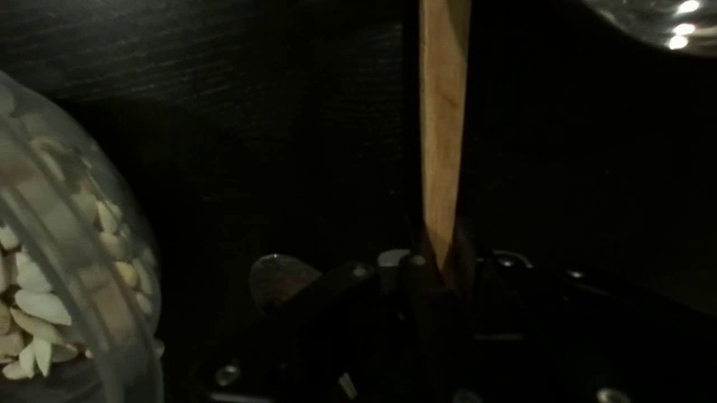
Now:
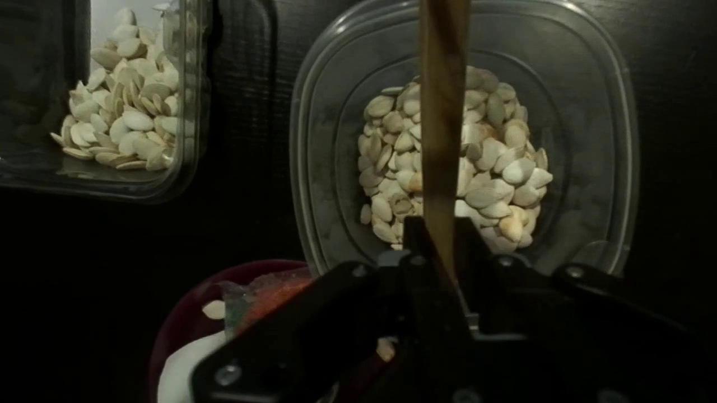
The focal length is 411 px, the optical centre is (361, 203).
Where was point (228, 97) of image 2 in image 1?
out of view
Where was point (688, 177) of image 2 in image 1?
[360, 102]
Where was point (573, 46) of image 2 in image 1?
out of view
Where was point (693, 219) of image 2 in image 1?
[394, 156]
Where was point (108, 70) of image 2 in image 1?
out of view
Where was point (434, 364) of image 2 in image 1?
on the gripper
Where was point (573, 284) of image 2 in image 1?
on the gripper
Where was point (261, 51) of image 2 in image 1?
out of view
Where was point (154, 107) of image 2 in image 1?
out of view
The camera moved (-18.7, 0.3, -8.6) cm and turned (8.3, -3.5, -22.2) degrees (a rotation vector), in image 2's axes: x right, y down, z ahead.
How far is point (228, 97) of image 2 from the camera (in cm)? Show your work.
Match in image 1: out of view, so can't triangulate
Depth: about 28.3 cm
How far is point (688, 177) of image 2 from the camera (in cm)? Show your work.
Match in image 1: (360, 102)
Lens distortion: small
Without the rotation = (360, 102) rotated by (-8.3, 3.5, 22.2) degrees = (411, 173)
Parallax in x = 411 - 688 = -277 px
Pixels from centre = 411 - 361 = 50 px
Depth = (focal length * move right - pixels from centre * move ahead) / parallax = (411 * (-18.7) - 50 * (-8.6)) / (-277) = (-7685.7 - (-430)) / (-277) = -7255.7 / (-277) = 26.2 cm
